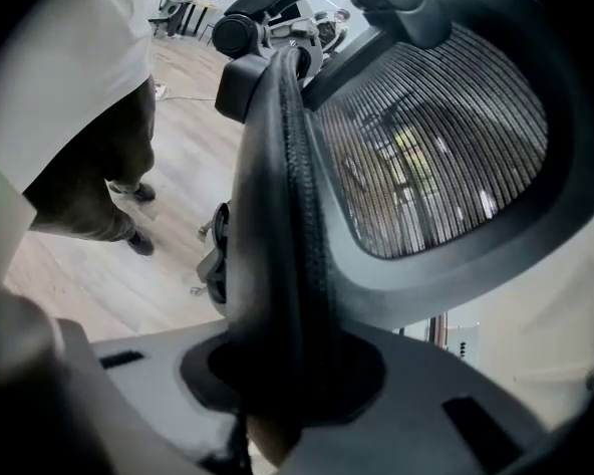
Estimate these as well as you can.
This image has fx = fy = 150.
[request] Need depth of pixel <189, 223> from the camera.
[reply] 88.4 centimetres from the camera.
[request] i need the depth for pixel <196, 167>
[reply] Roughly 98.8 centimetres.
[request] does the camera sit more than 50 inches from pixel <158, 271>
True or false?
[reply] false
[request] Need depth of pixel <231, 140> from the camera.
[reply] Maybe 126.2 centimetres.
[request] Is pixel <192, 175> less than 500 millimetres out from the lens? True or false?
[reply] false
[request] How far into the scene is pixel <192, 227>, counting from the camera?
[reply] Roughly 89.3 centimetres from the viewpoint.
